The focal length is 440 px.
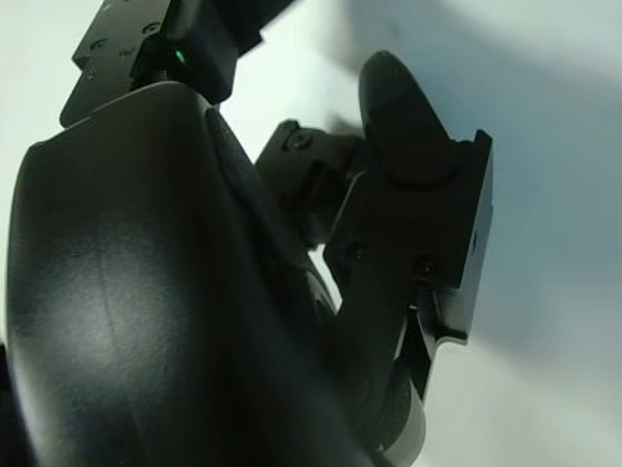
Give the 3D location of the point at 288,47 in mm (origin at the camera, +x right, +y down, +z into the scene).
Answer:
(-8, -64, 147)

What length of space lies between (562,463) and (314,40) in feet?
0.513

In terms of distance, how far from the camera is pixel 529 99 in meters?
0.108

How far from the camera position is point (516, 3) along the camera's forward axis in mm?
102

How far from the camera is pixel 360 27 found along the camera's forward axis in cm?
12.9

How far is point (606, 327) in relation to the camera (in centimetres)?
11.6

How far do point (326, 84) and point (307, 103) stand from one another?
1.1cm

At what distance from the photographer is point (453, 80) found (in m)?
0.118

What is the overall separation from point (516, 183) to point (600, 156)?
21 mm

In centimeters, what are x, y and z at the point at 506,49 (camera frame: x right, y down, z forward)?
(5.1, -4.8, 10.7)

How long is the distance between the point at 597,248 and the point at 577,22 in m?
0.057

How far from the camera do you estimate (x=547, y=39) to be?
101mm

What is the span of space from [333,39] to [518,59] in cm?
5.7

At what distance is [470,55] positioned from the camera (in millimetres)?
113

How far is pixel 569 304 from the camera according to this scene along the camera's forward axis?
121mm

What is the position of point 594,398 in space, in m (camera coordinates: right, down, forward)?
(0.082, 0.048, 0.124)

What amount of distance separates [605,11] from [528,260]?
0.067m

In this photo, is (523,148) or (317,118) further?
(317,118)

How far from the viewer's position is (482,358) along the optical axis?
0.142 meters
